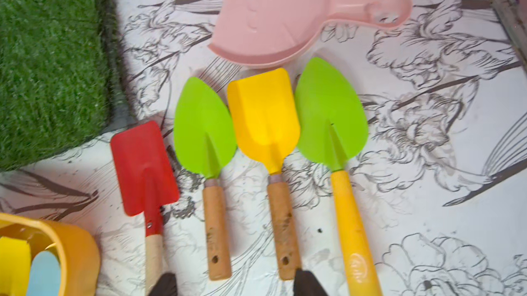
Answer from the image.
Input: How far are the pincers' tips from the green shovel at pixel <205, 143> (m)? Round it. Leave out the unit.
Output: 0.22
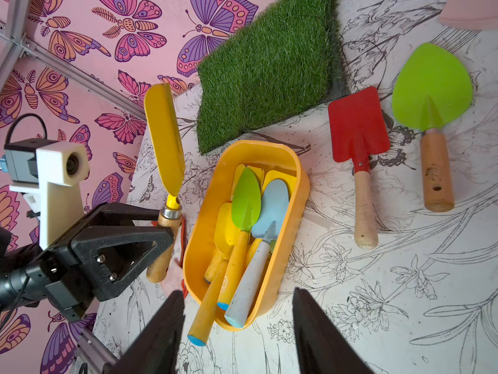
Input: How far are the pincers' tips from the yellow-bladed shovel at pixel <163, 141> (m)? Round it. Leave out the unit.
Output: 0.13
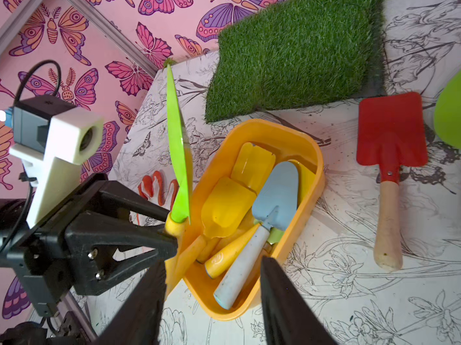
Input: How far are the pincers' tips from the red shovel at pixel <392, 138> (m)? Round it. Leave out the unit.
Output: 0.29
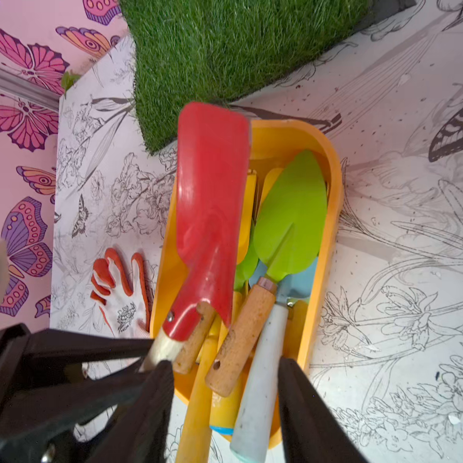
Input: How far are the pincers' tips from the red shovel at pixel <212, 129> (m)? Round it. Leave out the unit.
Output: 0.10
